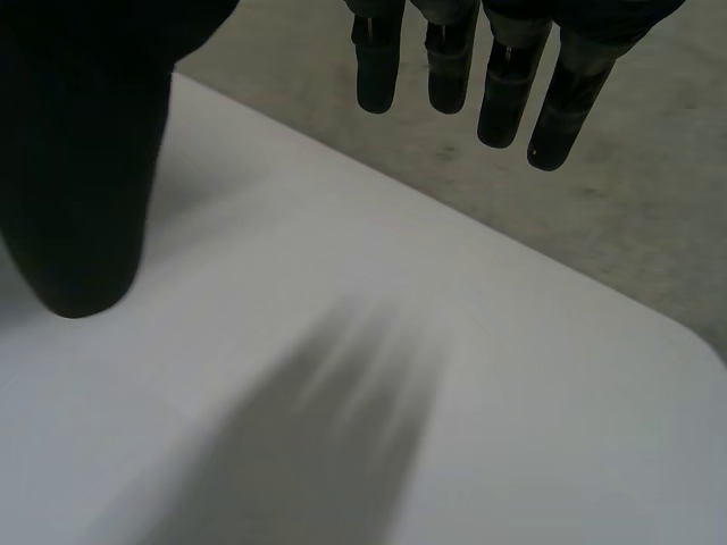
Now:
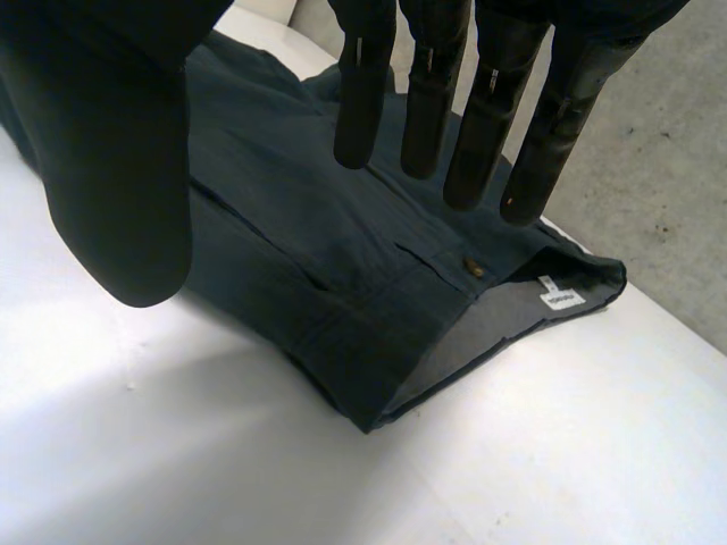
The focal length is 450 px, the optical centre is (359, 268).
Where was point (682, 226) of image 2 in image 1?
[460, 143]
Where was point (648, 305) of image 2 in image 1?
[450, 217]
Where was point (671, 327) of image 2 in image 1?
[470, 230]
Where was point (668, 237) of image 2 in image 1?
[453, 155]
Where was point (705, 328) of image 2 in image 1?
[497, 222]
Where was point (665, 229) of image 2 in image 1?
[449, 148]
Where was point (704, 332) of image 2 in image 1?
[497, 225]
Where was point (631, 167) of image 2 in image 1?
[410, 100]
